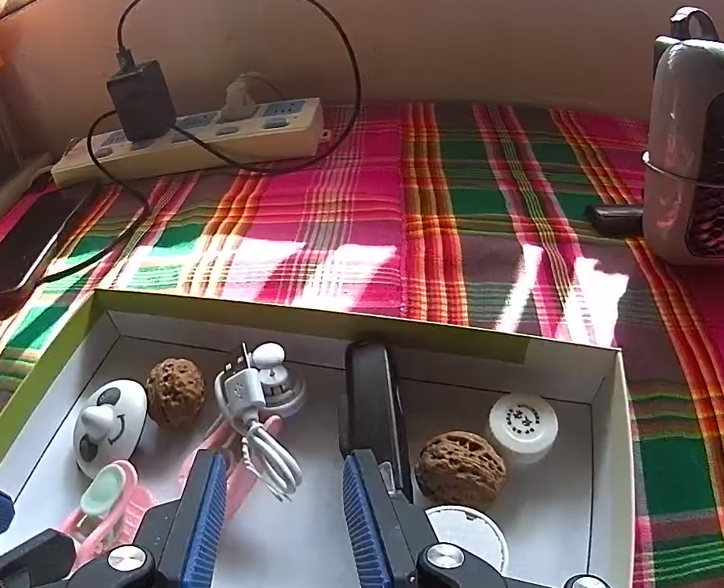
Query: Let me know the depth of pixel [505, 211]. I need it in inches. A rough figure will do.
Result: Approximately 12 in.
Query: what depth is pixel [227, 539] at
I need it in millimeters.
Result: Close to 156 mm.
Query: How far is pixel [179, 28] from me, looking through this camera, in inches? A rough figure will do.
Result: It's roughly 16 in from the lens.
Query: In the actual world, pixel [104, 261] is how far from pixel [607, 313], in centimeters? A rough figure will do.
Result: I'd say 31 cm.
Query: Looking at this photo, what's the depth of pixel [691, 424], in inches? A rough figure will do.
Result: Approximately 7 in.
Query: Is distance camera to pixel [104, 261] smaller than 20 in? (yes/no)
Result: yes
